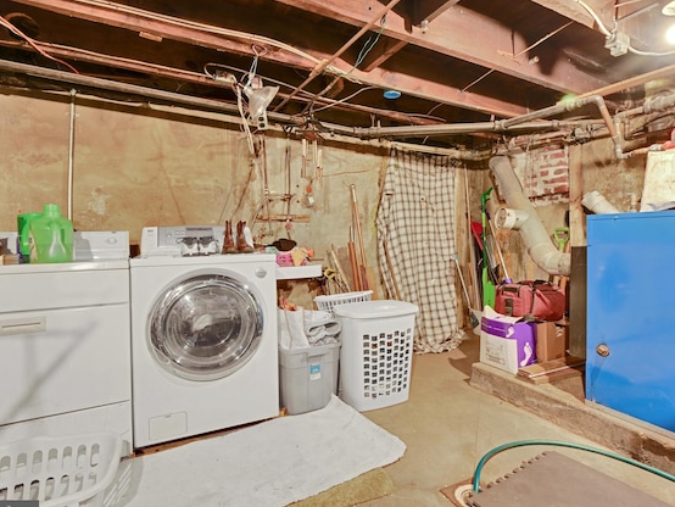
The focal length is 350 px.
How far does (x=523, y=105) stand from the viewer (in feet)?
10.1

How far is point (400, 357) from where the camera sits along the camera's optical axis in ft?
7.89

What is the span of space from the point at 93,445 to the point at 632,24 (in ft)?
11.2

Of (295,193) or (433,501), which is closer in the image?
(433,501)

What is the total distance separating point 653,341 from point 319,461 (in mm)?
1754

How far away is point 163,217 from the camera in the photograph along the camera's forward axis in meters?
2.68

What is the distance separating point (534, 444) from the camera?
1910 mm

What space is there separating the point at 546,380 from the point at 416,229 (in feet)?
5.76

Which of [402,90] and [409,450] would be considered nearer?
[409,450]

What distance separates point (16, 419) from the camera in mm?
1563

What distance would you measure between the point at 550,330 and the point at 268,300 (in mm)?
1927

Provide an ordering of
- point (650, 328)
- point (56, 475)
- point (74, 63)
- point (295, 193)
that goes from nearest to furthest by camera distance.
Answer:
point (56, 475), point (650, 328), point (74, 63), point (295, 193)

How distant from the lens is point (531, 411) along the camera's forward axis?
2.23 meters

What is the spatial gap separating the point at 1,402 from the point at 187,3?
2.08 meters

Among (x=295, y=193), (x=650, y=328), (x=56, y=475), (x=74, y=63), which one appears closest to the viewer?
(x=56, y=475)

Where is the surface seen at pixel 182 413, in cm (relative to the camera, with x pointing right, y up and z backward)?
(-81, -83, -188)

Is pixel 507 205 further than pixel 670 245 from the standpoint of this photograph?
Yes

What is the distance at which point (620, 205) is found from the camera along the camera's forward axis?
294 cm

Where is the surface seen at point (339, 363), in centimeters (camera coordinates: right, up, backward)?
(1, -74, -244)

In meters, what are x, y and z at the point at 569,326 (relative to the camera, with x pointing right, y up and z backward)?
(1.59, -0.49, -2.47)

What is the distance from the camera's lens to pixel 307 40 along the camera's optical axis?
2.07m

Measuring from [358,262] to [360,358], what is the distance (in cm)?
123

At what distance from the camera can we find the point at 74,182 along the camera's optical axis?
7.93ft
